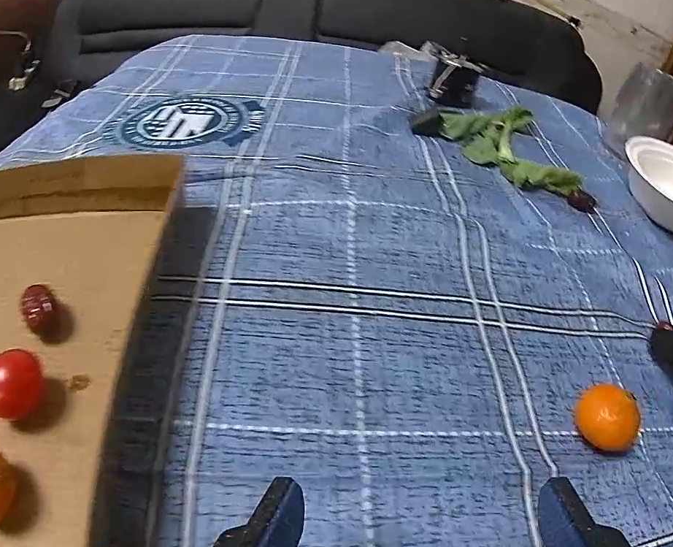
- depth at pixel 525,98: 59.0 centimetres
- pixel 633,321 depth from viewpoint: 26.2 centimetres
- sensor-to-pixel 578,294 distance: 26.5 centimetres
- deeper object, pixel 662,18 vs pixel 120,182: pixel 662,18
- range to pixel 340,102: 45.9 centimetres
